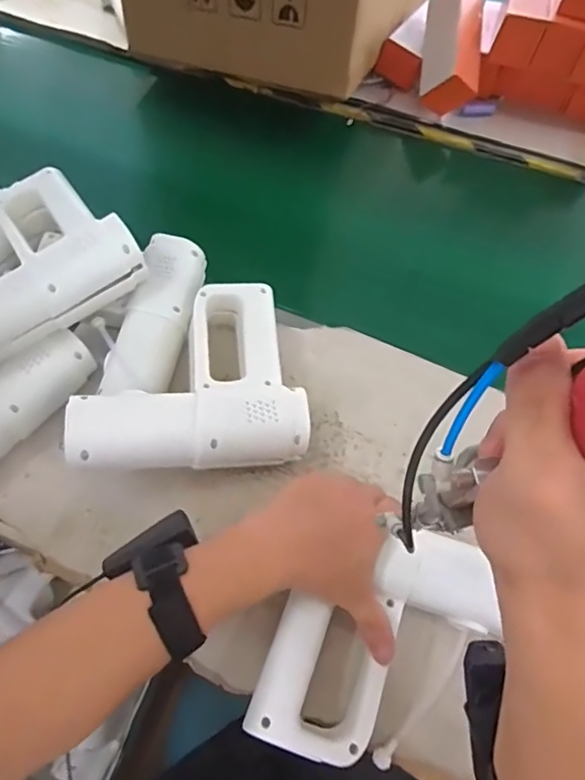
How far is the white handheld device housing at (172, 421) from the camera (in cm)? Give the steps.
Edges: (64, 410), (309, 410)
Actual span ≈ 23.5 cm
Apparent span = 309 − 64 = 245 px
Focal length ≈ 510 px
Distance from the camera = focal length × actual span ÷ apparent span = 510 × 23.5 ÷ 245 = 48.9 cm
